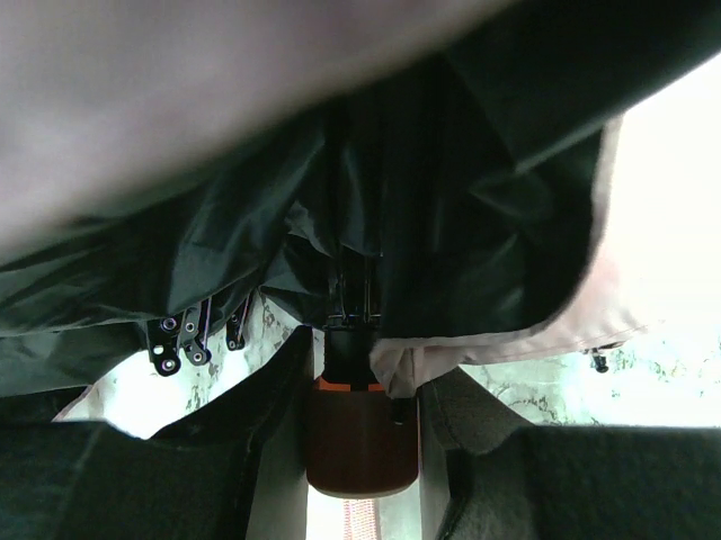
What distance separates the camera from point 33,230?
0.082 m

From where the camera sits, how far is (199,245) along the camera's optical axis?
0.364ft

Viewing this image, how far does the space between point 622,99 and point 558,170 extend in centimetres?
1.5

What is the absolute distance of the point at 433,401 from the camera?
86mm

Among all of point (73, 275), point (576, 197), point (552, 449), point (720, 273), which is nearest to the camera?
point (552, 449)

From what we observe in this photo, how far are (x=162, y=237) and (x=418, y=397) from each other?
0.063 m

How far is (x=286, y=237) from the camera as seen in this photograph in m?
0.118

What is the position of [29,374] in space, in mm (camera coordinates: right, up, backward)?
(-82, -26, -125)

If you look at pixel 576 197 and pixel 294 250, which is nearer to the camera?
pixel 576 197

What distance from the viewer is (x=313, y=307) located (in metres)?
0.124

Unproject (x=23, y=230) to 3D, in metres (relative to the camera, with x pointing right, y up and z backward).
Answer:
(-0.054, 0.006, -0.082)

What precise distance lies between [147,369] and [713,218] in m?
0.196

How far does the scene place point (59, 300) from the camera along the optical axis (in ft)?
0.329

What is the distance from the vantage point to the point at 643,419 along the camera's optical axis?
0.486ft

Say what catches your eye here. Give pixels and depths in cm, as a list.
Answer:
- shaft (353,281): 10.9 cm

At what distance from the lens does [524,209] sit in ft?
0.263

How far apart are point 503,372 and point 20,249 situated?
130mm

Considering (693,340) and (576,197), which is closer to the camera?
(576,197)
